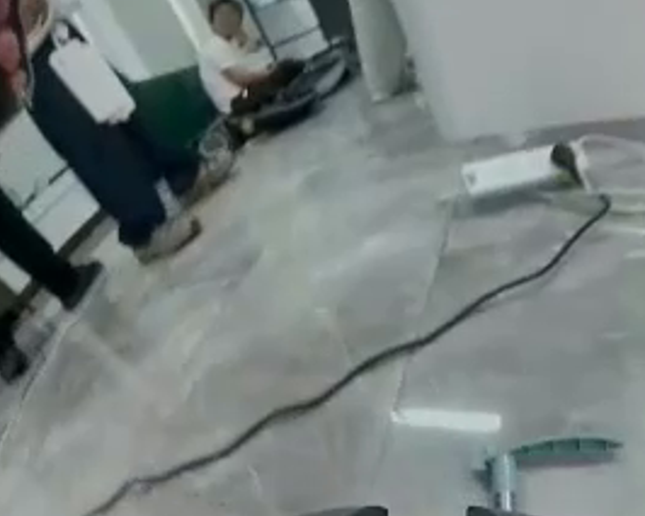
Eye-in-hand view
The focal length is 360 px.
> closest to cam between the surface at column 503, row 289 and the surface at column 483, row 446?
surface at column 483, row 446
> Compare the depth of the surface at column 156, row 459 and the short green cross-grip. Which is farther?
surface at column 156, row 459
